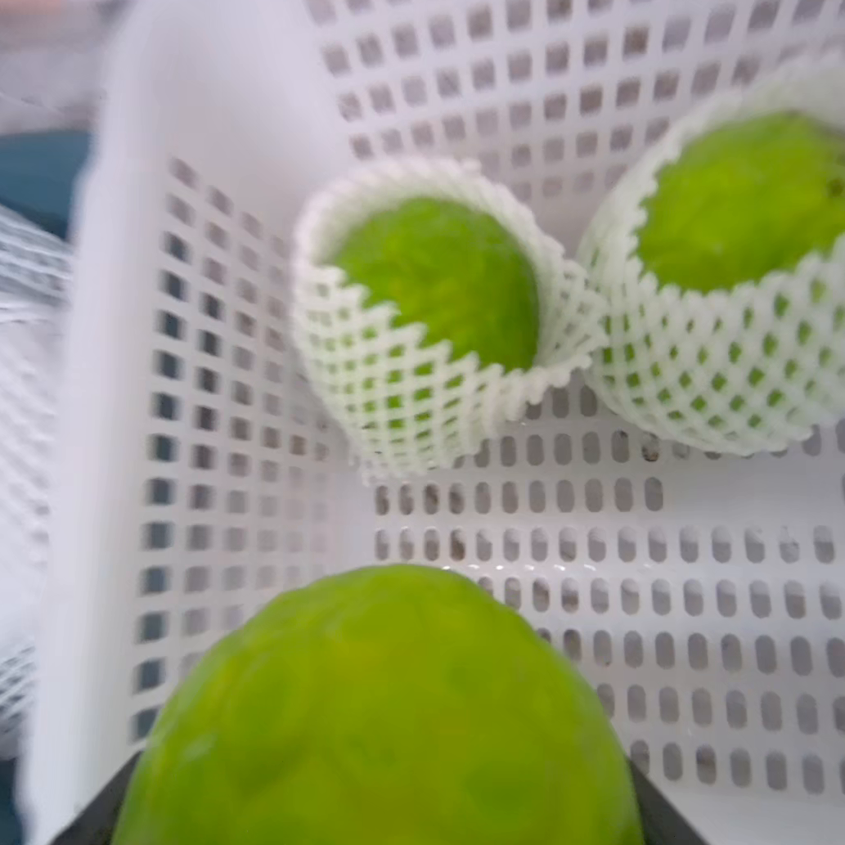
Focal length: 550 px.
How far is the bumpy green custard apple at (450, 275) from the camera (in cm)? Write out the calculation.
Actual span ~ 5.4 cm
Edges: (368, 219), (538, 334)
Apparent span = sqrt((538 - 368)**2 + (334 - 219)**2) = 205 px
Depth = focal length * actual span / apparent span = 550 * 5.4 / 205 = 14.5 cm
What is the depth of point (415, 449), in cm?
16.1
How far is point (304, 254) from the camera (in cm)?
12.5
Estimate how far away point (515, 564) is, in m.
0.19
